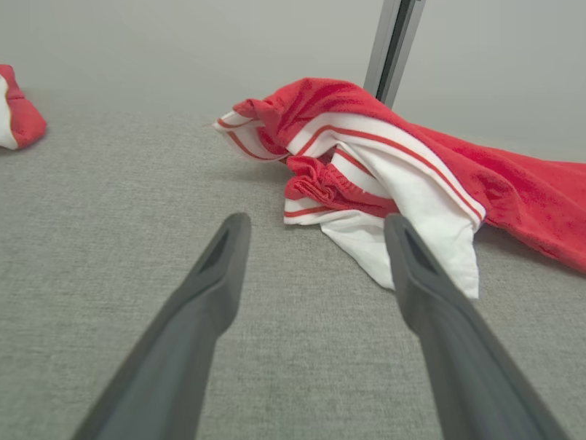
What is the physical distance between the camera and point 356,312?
0.618ft

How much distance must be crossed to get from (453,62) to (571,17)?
8.98 inches

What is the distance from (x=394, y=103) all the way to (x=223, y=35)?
34.6 centimetres

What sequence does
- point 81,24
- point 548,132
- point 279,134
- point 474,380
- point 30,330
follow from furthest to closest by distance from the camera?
point 548,132
point 81,24
point 279,134
point 30,330
point 474,380

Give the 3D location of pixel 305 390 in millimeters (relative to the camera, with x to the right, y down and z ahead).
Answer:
(6, 74, 158)

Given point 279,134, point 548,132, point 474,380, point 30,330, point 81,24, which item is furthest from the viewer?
point 548,132

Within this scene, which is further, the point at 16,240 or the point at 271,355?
the point at 16,240

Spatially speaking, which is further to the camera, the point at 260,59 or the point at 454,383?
the point at 260,59

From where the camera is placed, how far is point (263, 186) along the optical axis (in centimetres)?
26.5

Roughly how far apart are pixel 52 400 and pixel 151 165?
168 mm

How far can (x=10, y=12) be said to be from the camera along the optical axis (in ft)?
1.88

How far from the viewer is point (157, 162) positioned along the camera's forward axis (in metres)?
0.28

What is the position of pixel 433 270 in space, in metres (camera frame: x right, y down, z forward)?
(0.032, 0.012, 0.081)

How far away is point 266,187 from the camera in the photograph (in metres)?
0.26

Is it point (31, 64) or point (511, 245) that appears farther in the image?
point (31, 64)

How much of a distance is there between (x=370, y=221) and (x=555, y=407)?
132mm

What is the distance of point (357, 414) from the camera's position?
0.500 feet

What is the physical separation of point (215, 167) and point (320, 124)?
0.09 m

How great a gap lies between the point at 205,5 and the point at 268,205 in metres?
0.49

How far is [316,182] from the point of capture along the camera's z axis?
0.22 m

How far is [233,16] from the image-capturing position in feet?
1.92

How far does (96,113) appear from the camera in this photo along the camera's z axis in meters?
0.34

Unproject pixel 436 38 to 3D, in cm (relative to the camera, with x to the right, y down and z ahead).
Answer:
(26.3, -33.3, 61.5)
